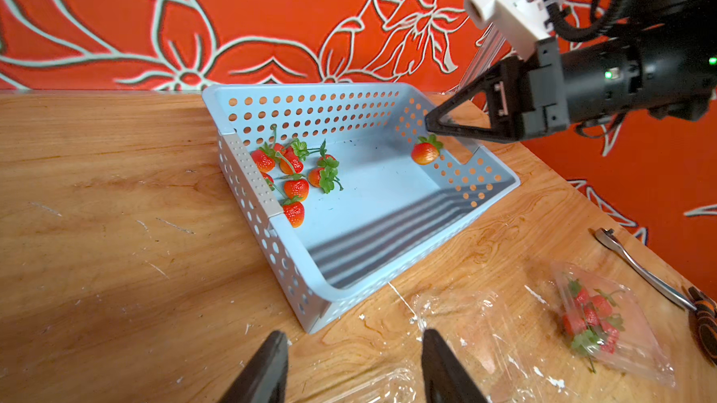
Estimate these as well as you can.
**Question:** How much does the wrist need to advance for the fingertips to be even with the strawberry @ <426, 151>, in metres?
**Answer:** Something like 0.275 metres.

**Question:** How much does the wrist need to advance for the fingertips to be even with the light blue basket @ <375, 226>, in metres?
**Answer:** Something like 0.194 metres.

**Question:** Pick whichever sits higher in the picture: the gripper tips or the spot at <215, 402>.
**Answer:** In the picture, the gripper tips appear higher than the spot at <215, 402>.

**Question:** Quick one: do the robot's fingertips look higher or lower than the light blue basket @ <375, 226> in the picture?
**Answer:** In the picture, the robot's fingertips appear lower than the light blue basket @ <375, 226>.

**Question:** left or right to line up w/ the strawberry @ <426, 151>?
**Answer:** The strawberry @ <426, 151>? right.

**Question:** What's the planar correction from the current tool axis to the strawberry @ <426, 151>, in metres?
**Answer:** You'd move 0.096 metres right and 0.029 metres down.

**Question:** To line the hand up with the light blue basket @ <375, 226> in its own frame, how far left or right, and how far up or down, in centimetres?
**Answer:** Move 2.5 centimetres right and 8.5 centimetres down.

